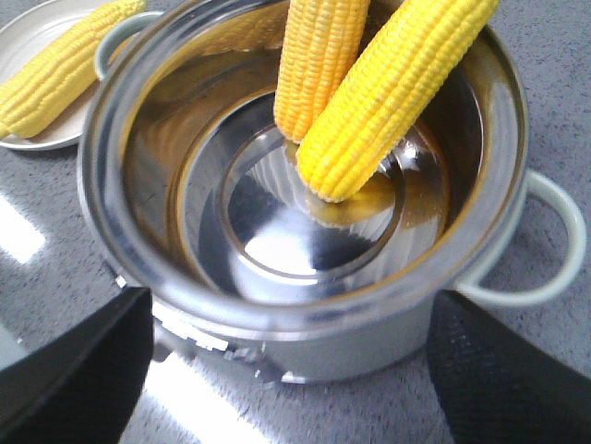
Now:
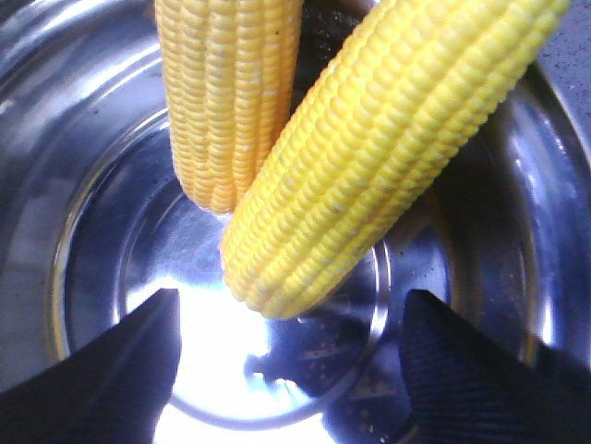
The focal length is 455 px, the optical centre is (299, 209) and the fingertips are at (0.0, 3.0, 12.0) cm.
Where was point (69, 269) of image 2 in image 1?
[196, 166]
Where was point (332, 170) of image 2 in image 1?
[379, 75]
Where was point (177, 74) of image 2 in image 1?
[297, 32]
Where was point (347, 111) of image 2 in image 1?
[391, 41]
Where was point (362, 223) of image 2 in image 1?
[391, 111]
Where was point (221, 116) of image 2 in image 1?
[317, 57]
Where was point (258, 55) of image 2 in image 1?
[344, 20]
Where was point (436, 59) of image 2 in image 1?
[437, 11]
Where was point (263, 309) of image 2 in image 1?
[322, 185]
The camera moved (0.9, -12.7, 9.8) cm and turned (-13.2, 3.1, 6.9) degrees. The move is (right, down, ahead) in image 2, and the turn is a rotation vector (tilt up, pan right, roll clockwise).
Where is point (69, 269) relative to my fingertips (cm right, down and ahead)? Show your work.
Same point in image 1: (196, 166)
Lens distortion: small
With the camera's turn undone = (196, 166) rotated by (13.2, -3.1, -6.9) degrees = (153, 70)
Parallax in y = 70 - 269 = -199 px
Pixels from centre = 70 - 209 = -139 px
Depth = (focal length * move down - pixels from centre * move ahead) / parallax = (455 * (-12.7) - (-139) * 9.8) / (-199) = (-5778.5 - (-1362.2)) / (-199) = -4416.3 / (-199) = 22.2 cm
Right of the camera = (x - centre x) * depth / focal length = (69 - 299) * 22.2 / 455 = -11.2 cm
Down from the camera = (y - centre y) * depth / focal length = (269 - 209) * 22.2 / 455 = 2.9 cm
From the fingertips = (right, down, depth) - fingertips = (-11.2, 2.9, 22.2) - (0.0, 3.0, 12.0) = (-11.2, -0.1, 10.2) cm
Between the fingers? no
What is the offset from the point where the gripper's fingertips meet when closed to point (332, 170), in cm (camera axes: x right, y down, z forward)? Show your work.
Same point in image 1: (379, 75)
Lens distortion: small
With the camera's turn undone = (379, 75) rotated by (13.2, -3.1, -6.9) degrees = (336, -56)
Parallax in y = -56 - 170 = -226 px
Pixels from centre = -56 - 209 = -265 px
Depth = (focal length * move down - pixels from centre * move ahead) / parallax = (455 * (-12.7) - (-265) * 9.8) / (-226) = (-5778.5 - (-2597)) / (-226) = -3181.5 / (-226) = 14.1 cm
Right of the camera = (x - centre x) * depth / focal length = (332 - 299) * 14.1 / 455 = 1.0 cm
Down from the camera = (y - centre y) * depth / focal length = (170 - 209) * 14.1 / 455 = -1.2 cm
From the fingertips = (right, down, depth) - fingertips = (1.0, -1.2, 14.1) - (0.0, 3.0, 12.0) = (1.0, -4.2, 2.1) cm
Between the fingers? no
